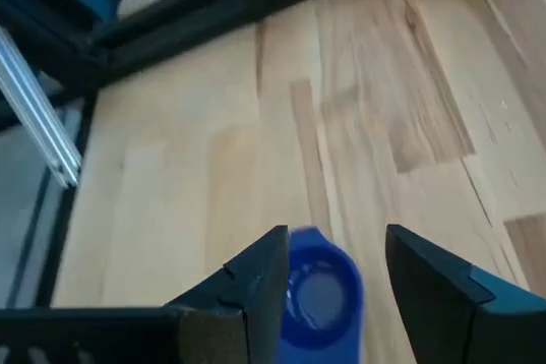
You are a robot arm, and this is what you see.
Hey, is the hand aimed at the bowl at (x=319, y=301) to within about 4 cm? no
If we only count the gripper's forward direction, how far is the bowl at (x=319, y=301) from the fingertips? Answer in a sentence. The bowl at (x=319, y=301) lies ahead of the gripper tips, along the gripper axis, by 4.8 cm.
